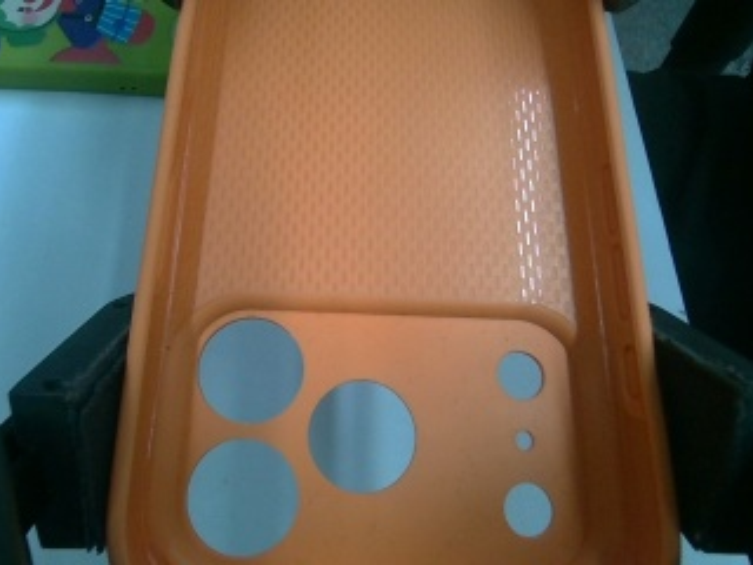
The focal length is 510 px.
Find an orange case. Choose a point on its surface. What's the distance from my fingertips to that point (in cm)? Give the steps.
Where the fingertips would meet: pixel (373, 316), depth ≈ 11.4 cm
Orange case: pixel (389, 213), depth ≈ 9.4 cm
Forward = object depth − fingertip depth = 9.4 − 11.4 = -2.0 cm
Right of the fingertips ≈ 0.1 cm
Down from the fingertips ≈ -2.0 cm
Distance = √(forward² + right² + down²) = √((-2.0)² + 0.1² + (-2.0)²) = 2.8 cm
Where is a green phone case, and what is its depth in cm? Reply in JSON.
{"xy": [92, 45], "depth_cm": 20.3}
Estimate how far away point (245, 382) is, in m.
0.169
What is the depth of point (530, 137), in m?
0.101
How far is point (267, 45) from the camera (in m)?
0.105
